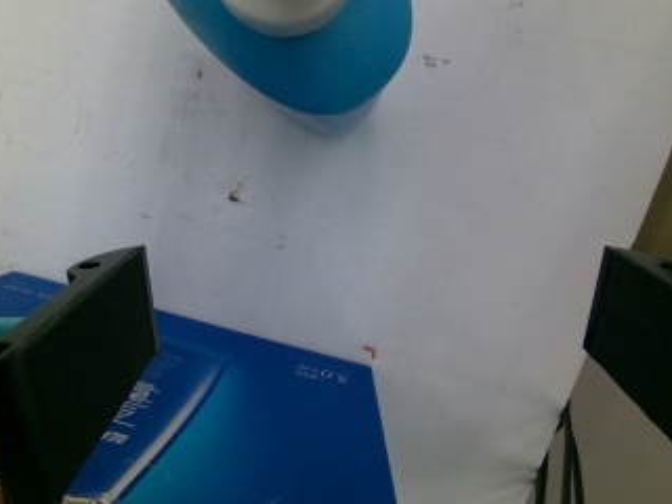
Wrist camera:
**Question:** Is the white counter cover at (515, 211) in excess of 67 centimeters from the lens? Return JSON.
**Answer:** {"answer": false}

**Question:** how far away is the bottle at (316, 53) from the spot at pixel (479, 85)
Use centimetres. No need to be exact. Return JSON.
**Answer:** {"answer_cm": 20}

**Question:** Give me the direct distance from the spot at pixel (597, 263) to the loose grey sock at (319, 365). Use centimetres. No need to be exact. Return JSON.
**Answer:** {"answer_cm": null}

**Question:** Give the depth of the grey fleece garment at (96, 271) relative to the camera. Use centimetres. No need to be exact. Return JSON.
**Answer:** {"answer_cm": null}

